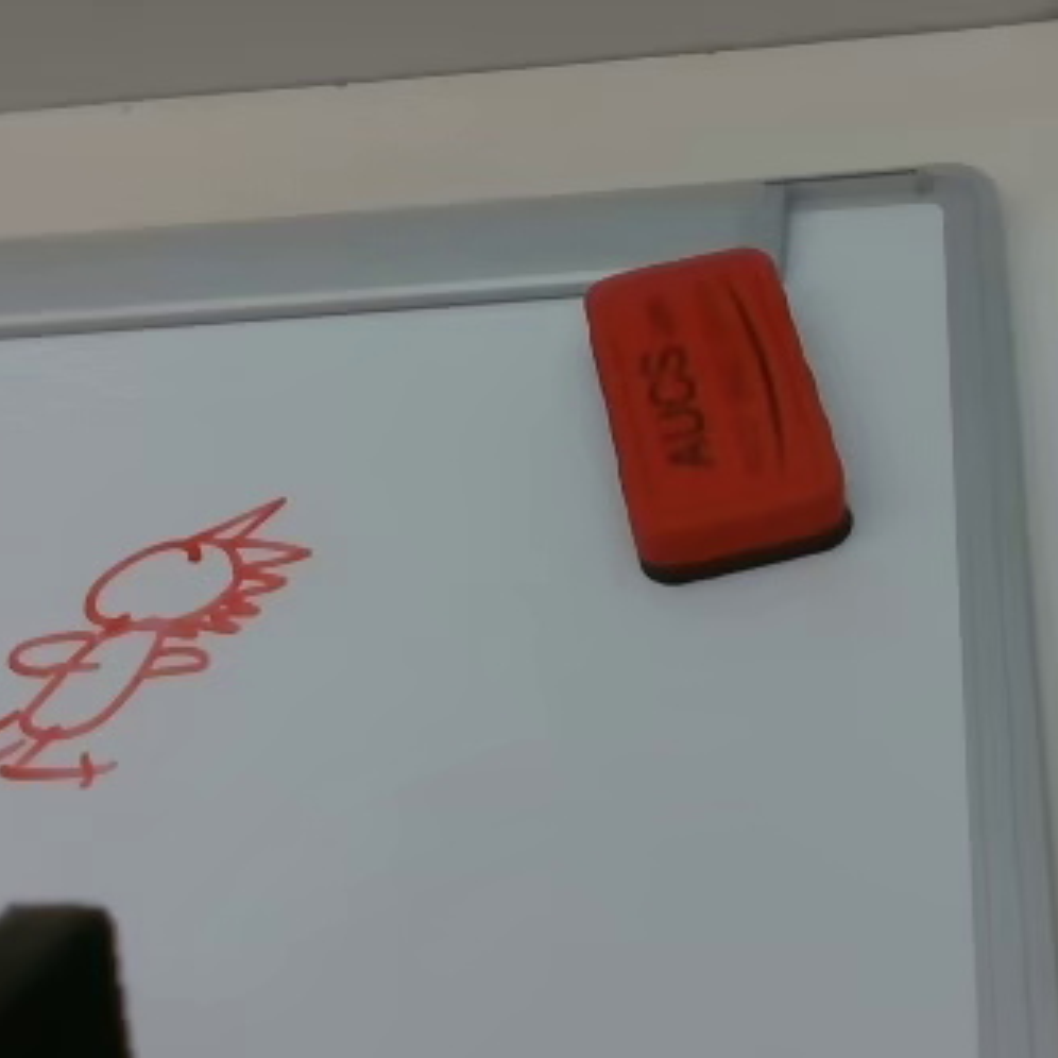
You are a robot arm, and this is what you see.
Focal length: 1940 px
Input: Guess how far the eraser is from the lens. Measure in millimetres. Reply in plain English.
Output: The estimated depth of the eraser from the camera is 511 mm.
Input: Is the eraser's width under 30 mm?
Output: No
